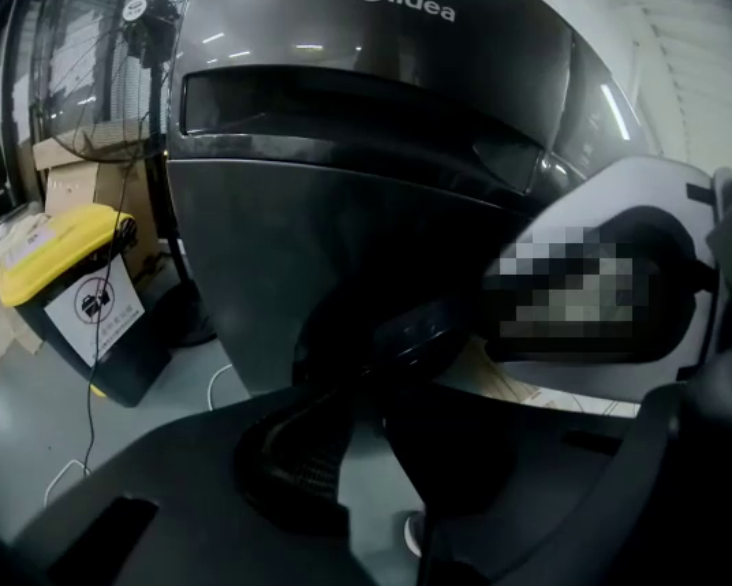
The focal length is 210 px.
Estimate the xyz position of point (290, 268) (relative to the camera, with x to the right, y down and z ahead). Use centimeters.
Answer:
(-4.5, -1.4, 11.8)

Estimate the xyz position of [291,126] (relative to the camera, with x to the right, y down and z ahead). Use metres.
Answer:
(-0.033, -0.072, 0.071)

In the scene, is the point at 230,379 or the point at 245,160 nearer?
the point at 245,160

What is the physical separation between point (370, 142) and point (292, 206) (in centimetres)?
4.8

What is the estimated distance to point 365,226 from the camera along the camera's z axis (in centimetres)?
10.4

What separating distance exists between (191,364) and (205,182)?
2.841 ft

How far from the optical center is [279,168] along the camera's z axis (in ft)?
0.27

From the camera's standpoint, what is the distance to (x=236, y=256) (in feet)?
0.35

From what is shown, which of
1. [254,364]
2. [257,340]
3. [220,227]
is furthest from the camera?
[254,364]

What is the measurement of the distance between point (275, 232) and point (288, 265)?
22mm

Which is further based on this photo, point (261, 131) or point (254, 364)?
point (254, 364)

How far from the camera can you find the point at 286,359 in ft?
0.58

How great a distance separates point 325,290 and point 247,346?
0.10 meters

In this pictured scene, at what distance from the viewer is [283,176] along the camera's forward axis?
84 mm

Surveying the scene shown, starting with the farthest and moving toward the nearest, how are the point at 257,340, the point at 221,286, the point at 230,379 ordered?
the point at 230,379
the point at 257,340
the point at 221,286

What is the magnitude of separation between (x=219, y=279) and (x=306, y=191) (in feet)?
0.27

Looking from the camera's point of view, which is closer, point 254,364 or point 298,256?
point 298,256

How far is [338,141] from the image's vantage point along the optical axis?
78 millimetres

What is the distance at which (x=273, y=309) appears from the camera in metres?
0.14

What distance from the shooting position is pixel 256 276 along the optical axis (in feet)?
0.39

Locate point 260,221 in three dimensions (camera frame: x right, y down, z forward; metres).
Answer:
(-0.055, -0.036, 0.097)

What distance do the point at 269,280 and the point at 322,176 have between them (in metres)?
0.07

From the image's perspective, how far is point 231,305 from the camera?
0.13 m
